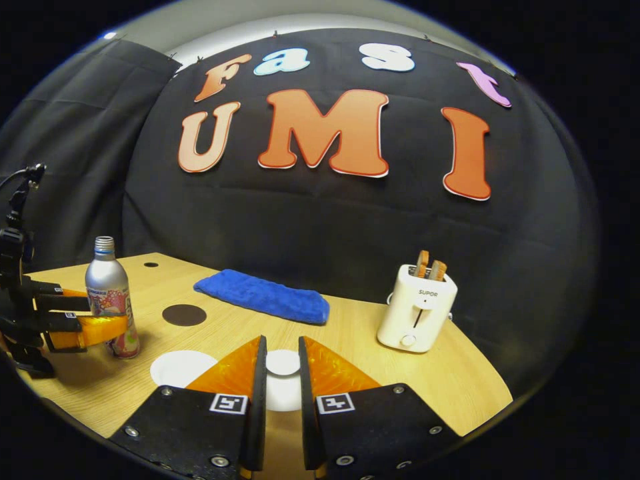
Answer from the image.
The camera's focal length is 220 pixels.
pixel <436, 241> observed depth	0.482 m.
pixel <299, 183> z-depth	0.548 m.
front-most of pixel <318, 151>, pixel <271, 277>	Pixel <318, 151>.
farther one between pixel <432, 254> and pixel <106, 199>	Pixel <106, 199>.
pixel <410, 255> distance to camera	0.510 m.
straight-line distance pixel <318, 151> to pixel <106, 199>	0.949 m.
point-to-point distance pixel <299, 183>–pixel <432, 254>	0.406 m.
